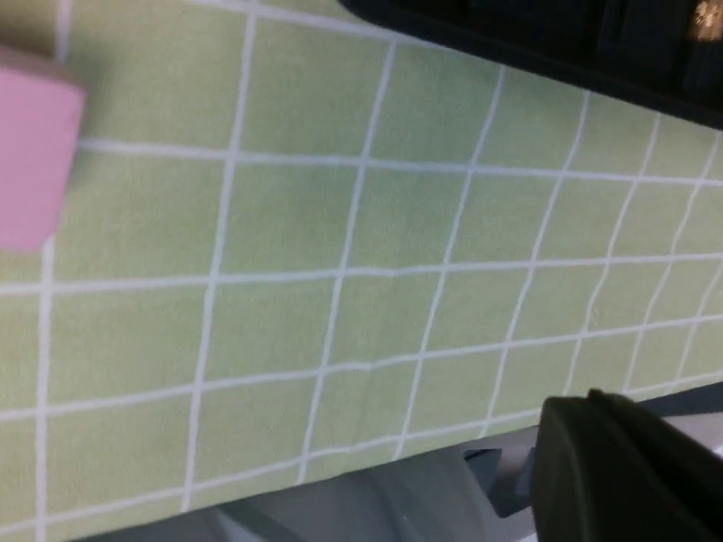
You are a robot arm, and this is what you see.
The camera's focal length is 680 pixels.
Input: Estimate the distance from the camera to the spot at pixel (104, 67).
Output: 6.8 inches
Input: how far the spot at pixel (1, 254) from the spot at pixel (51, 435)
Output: 2.5 inches
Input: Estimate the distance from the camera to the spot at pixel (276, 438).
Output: 10.2 inches
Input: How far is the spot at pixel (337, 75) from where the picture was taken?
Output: 8.3 inches
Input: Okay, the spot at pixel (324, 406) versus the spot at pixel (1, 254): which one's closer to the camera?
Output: the spot at pixel (1, 254)
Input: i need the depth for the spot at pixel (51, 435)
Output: 8.1 inches
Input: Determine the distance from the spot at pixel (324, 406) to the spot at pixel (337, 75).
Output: 4.9 inches
